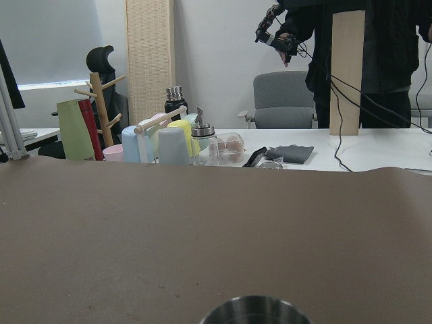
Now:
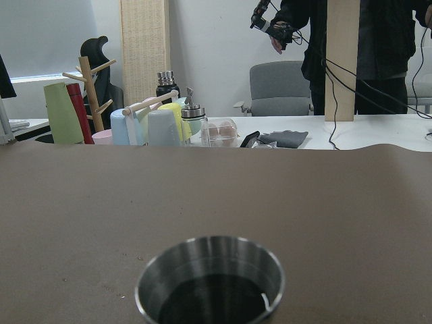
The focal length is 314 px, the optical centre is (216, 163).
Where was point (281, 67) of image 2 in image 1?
[284, 77]
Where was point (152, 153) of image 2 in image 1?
[164, 172]
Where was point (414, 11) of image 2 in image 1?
[417, 26]
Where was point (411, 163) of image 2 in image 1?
[418, 188]
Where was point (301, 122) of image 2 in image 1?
[306, 135]
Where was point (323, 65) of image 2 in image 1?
[328, 81]
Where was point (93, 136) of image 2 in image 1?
[104, 152]
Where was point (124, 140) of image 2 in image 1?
[135, 157]
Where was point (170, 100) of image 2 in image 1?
[179, 116]
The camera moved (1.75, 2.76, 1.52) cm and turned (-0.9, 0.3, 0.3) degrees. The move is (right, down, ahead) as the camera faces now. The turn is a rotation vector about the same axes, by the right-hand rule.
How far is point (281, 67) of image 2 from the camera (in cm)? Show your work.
Match in image 1: (284, 77)
Lens distortion: small
Corrected for the turn = (284, 77) rotated by (0.9, -0.3, -0.3) degrees = (282, 71)
Disparity in y = 71 - 67 = 4 px, too small to triangulate
Depth ≈ 218.5 cm
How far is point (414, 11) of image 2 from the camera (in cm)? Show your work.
Match in image 1: (417, 26)
Lens distortion: small
Corrected for the turn = (417, 26) rotated by (0.9, -0.3, -0.3) degrees = (415, 20)
Disparity in y = 20 - 11 = 9 px, too small to triangulate
Depth ≈ 122.2 cm
